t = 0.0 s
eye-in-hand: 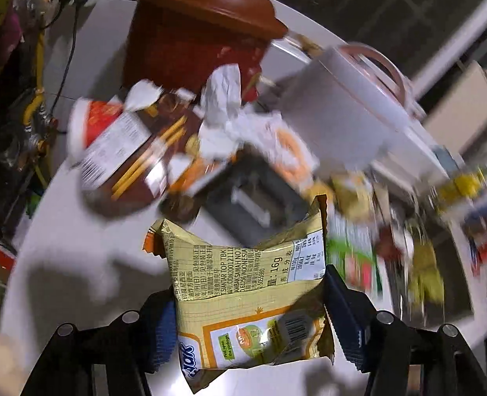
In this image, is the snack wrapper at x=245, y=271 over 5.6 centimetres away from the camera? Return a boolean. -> True
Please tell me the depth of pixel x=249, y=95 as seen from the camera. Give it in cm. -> Around 33.3 centimetres
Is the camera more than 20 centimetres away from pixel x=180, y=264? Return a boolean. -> False
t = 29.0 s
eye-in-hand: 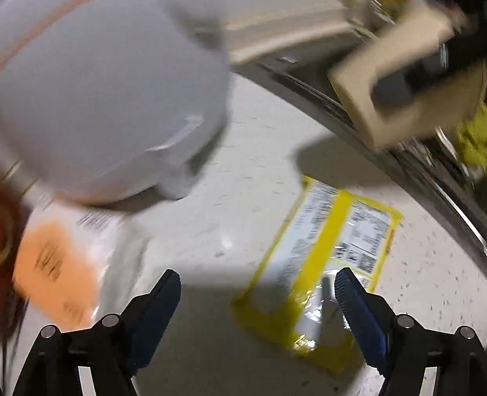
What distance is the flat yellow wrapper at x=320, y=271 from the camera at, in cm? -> Around 14.0 centimetres
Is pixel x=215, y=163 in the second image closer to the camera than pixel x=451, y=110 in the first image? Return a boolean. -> True
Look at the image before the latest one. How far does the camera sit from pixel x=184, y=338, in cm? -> Around 8.4 centimetres
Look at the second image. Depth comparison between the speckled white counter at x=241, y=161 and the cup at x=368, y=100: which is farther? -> The speckled white counter
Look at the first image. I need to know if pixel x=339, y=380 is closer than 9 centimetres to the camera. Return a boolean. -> False
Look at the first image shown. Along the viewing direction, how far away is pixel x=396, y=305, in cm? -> Around 33.3 centimetres
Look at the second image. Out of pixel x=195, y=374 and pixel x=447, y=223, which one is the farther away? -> Pixel x=447, y=223
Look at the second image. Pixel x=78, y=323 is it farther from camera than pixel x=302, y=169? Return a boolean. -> False
